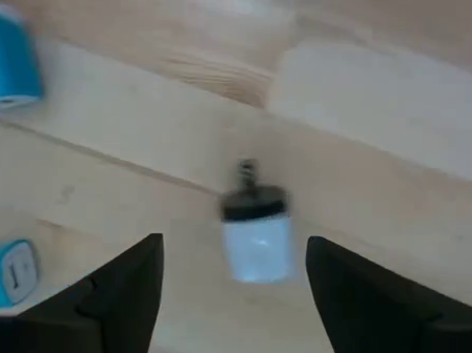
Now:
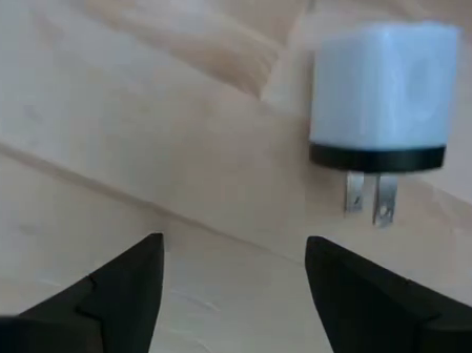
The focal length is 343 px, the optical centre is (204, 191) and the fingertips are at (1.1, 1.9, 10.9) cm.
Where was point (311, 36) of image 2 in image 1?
[297, 65]
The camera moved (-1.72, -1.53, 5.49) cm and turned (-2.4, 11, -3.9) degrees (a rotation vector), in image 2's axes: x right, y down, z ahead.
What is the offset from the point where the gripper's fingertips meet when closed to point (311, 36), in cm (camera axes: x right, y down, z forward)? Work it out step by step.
Match in image 1: (297, 65)
Lens distortion: small
Corrected for the turn = (297, 65) rotated by (2.4, -11, 3.9) degrees = (239, 57)
Parallax in x = 239 - 311 = -72 px
Pixels from centre = 239 - 204 = 35 px
Depth = (focal length * move right - pixels from centre * move ahead) / parallax = (343 * (-1.72) - 35 * 5.49) / (-72) = (-589.96 - 192.15) / (-72) = -782.11 / (-72) = 10.9 cm
Right of the camera = (x - centre x) * depth / focal length = (311 - 204) * 10.9 / 343 = 3.4 cm
Down from the camera = (y - centre y) * depth / focal length = (36 - 191) * 10.9 / 343 = -4.9 cm
Offset = (right, down, depth) - fingertips = (3.4, -4.9, 10.9) - (1.1, 1.9, 10.9) = (2.3, -6.8, 0.0) cm
Is that point where the fingertips would close? no
